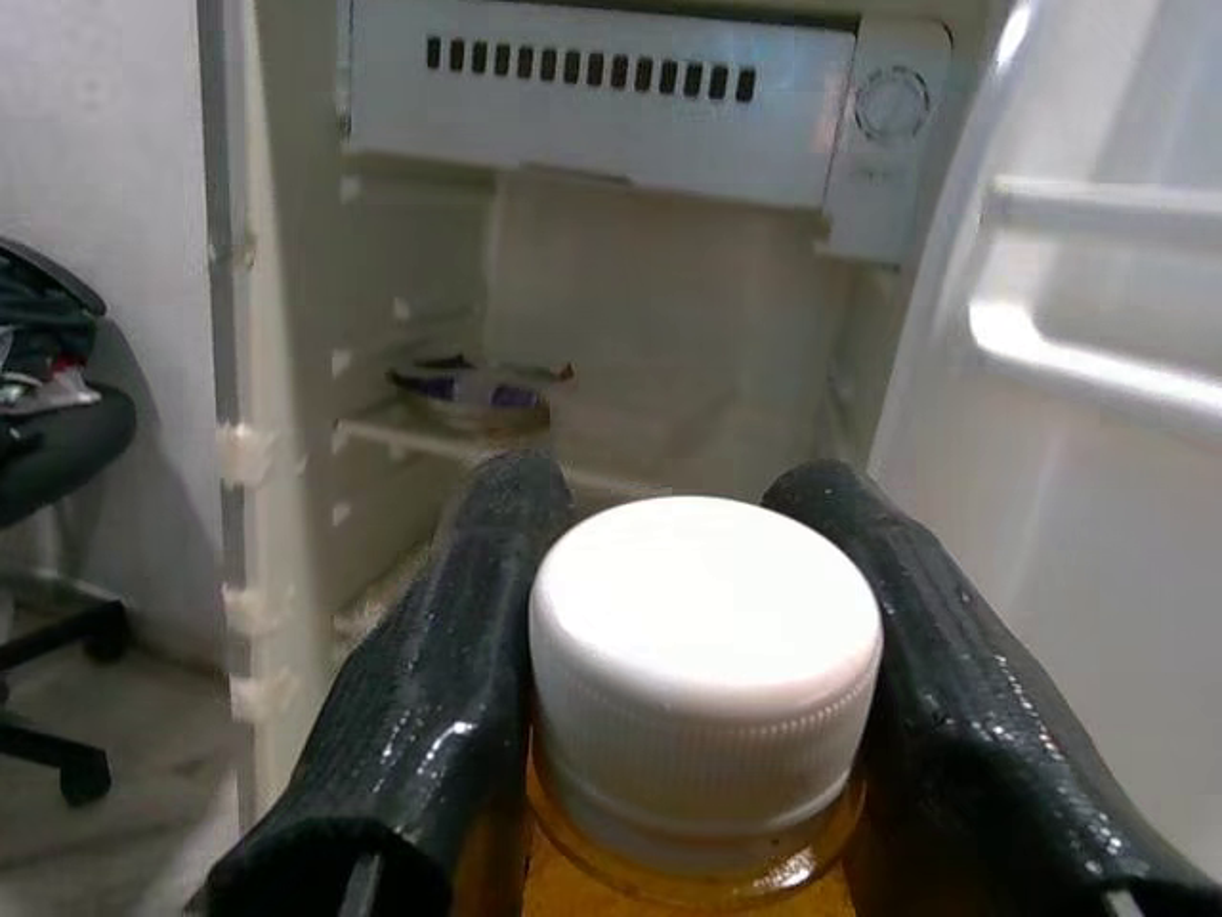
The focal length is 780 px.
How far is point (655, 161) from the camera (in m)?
0.48
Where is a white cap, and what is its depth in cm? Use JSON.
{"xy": [707, 635], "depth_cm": 6.0}
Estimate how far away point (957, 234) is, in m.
0.28
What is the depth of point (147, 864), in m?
0.86
